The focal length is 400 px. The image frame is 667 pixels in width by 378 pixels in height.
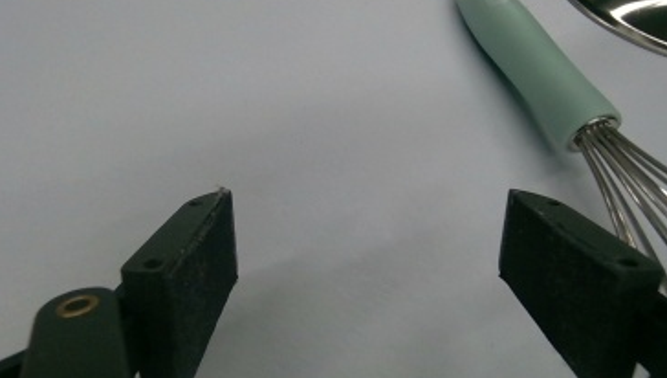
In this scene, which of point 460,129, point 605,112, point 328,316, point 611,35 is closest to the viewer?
point 328,316

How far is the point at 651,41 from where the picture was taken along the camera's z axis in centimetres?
22.5

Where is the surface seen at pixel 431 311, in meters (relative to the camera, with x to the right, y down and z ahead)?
(0.031, 0.039, 0.126)

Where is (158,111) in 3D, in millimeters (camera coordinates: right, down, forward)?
(-70, -31, 158)

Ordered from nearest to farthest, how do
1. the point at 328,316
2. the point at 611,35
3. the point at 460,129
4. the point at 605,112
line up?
1. the point at 328,316
2. the point at 605,112
3. the point at 460,129
4. the point at 611,35

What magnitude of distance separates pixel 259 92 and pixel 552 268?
130 mm

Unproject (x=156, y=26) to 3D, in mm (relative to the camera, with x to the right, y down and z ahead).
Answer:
(-84, -77, 187)

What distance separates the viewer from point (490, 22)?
0.19m

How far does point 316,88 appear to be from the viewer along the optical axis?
0.17 meters

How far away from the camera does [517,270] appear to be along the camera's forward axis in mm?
93

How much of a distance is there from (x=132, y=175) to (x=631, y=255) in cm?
14.3

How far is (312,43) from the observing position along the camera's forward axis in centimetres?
19.2

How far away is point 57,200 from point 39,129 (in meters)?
0.04

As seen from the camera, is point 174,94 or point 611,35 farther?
point 611,35

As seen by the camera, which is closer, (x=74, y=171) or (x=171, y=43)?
(x=74, y=171)

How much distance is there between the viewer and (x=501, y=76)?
0.641ft

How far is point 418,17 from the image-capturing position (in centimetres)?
21.5

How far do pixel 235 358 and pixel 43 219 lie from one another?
79 mm

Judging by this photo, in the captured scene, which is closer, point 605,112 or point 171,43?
point 605,112

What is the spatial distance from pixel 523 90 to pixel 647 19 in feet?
0.43

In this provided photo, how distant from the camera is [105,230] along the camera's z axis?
12.8 centimetres

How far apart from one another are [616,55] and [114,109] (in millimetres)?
252

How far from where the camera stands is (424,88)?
0.601ft
